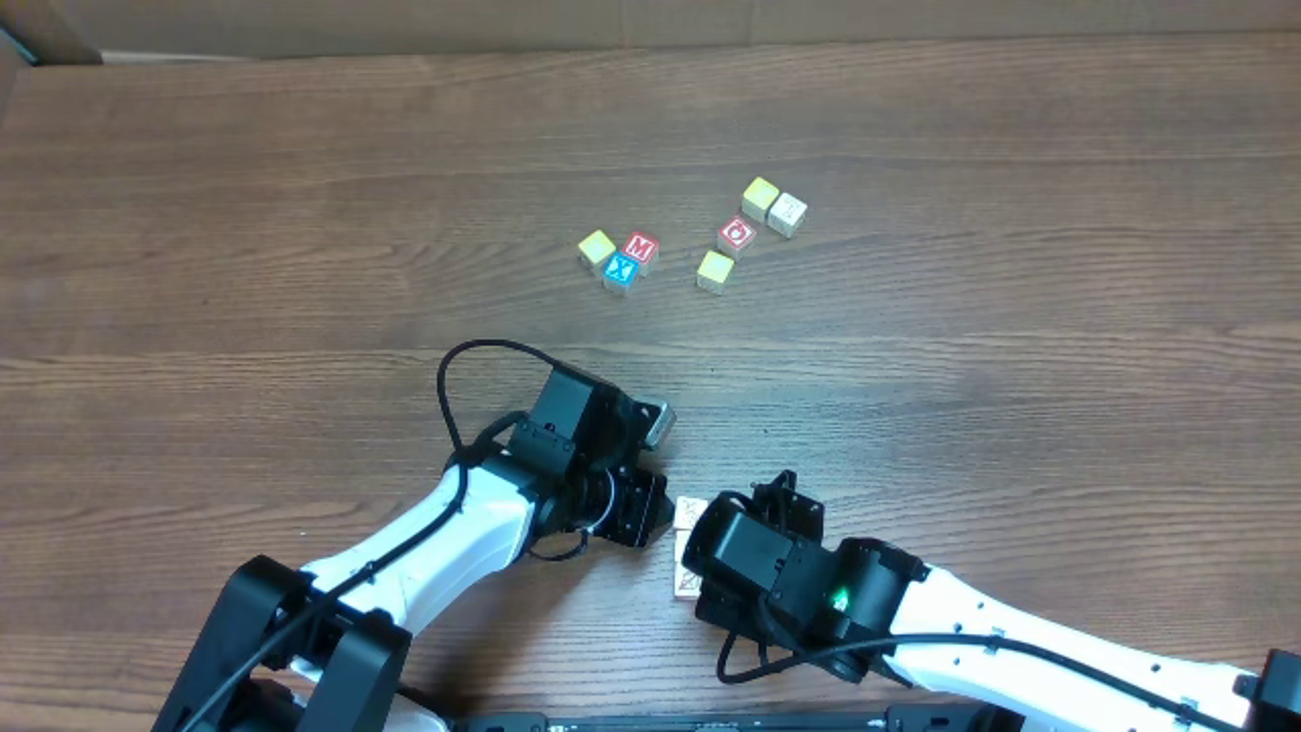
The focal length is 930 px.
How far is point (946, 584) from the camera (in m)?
0.540
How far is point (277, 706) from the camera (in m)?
0.462
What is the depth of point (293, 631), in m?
0.475
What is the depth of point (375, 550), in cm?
51.0
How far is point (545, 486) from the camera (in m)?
0.634
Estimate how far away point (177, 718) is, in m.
0.439
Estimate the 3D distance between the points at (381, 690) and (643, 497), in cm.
36.3
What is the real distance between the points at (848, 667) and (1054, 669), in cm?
12.4
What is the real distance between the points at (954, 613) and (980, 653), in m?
0.028
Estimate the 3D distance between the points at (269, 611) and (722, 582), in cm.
30.0
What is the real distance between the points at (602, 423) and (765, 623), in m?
0.195
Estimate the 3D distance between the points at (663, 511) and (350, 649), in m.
0.452
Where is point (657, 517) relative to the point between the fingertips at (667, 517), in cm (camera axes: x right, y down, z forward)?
-1.0, -0.1, -0.9
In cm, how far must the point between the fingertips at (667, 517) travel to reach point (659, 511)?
1.8
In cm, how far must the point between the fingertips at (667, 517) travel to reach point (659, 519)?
1.8
